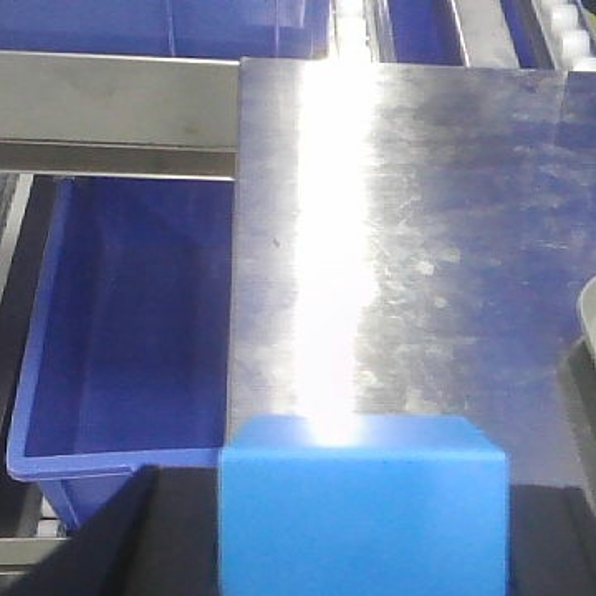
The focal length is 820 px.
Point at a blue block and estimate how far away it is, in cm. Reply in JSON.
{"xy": [366, 528], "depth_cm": 9.5}
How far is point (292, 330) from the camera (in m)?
0.347
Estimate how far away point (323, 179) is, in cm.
42.8
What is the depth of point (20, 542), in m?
0.902
